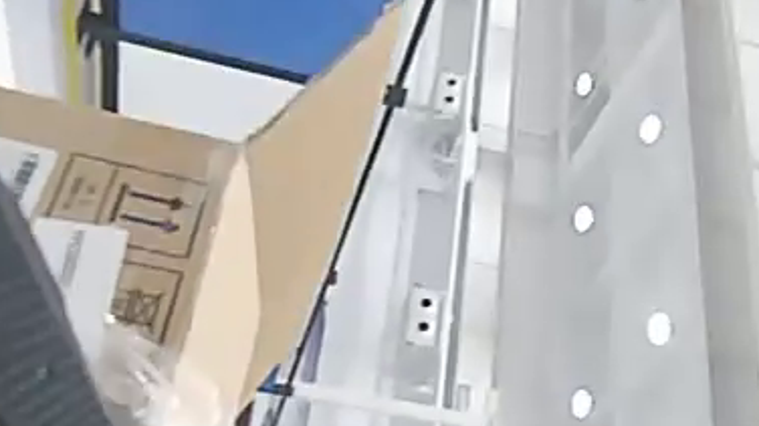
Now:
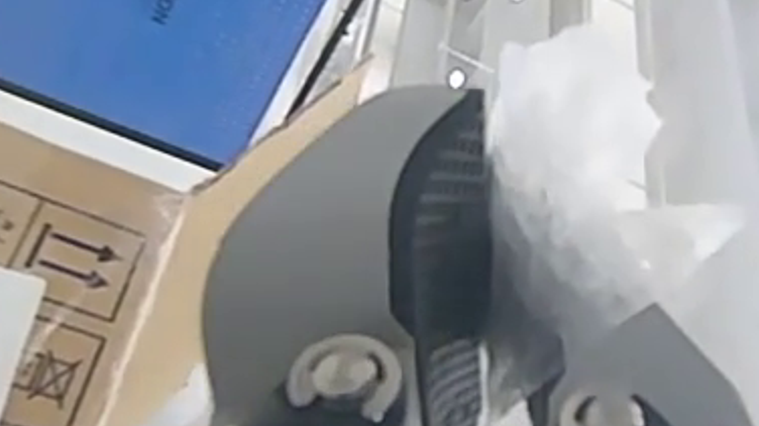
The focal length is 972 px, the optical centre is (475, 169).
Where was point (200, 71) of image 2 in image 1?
out of view
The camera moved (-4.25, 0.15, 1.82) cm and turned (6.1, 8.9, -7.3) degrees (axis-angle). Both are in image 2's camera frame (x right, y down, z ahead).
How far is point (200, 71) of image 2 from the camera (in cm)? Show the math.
Match in image 1: out of view, so can't triangulate
Depth by eye ≈ 313.3 cm
